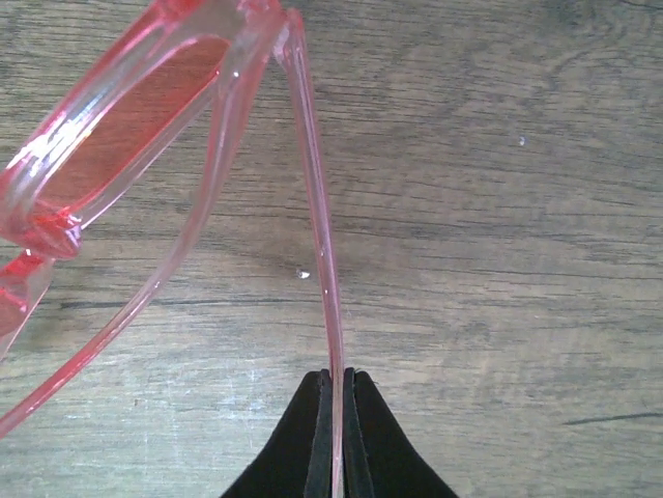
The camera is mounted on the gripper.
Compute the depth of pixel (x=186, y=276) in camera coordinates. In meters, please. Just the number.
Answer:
0.138
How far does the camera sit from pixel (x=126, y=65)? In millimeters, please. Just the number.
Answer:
127
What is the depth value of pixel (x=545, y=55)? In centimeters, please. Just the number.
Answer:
13.7
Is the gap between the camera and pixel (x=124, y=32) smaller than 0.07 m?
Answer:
no
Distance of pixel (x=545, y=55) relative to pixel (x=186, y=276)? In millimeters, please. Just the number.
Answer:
144
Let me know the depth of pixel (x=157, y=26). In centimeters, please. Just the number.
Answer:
12.6
